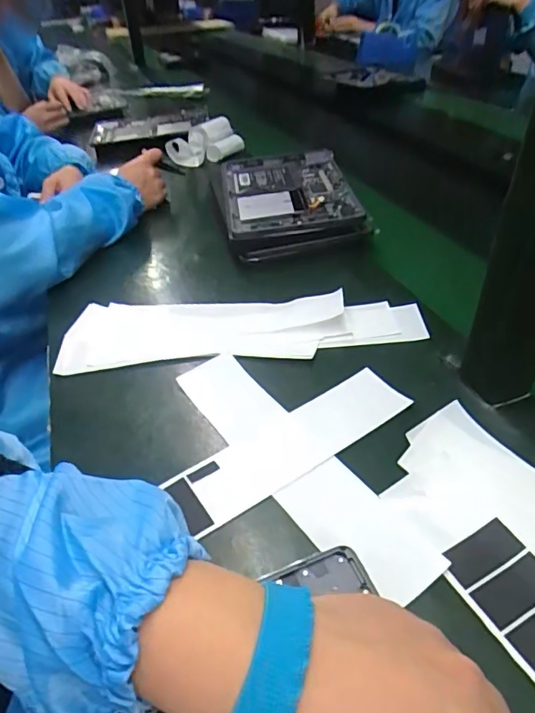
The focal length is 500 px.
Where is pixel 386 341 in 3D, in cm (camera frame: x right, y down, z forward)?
(11.8, -1.5, 49.1)

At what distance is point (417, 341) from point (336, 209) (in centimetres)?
23.3

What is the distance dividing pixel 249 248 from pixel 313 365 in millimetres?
216

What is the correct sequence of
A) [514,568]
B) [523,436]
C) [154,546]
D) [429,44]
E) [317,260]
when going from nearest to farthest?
[154,546], [514,568], [523,436], [317,260], [429,44]

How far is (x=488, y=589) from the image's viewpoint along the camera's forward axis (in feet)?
0.986

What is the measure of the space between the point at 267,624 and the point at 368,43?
1.844m

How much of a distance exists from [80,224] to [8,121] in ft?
1.386

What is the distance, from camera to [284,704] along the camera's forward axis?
0.163 m

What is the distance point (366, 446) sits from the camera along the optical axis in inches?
15.23

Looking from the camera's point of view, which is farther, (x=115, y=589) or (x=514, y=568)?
(x=514, y=568)

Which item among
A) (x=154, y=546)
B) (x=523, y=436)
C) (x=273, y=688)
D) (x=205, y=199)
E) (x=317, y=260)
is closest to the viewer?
(x=273, y=688)

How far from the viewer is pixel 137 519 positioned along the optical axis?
0.213 metres

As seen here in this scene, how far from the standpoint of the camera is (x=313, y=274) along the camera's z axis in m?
0.643

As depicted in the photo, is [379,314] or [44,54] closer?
[379,314]

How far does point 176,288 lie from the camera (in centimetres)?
60.3

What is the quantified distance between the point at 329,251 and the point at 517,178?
32.2 centimetres

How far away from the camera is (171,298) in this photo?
1.927ft

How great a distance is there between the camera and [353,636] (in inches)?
7.28

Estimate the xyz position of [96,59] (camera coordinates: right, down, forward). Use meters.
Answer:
(-0.711, -1.232, 2.072)

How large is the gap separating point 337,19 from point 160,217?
5.171 ft

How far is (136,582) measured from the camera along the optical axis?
18.7cm

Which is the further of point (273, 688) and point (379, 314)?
point (379, 314)

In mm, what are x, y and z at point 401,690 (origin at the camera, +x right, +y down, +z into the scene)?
(47, 117, 174)
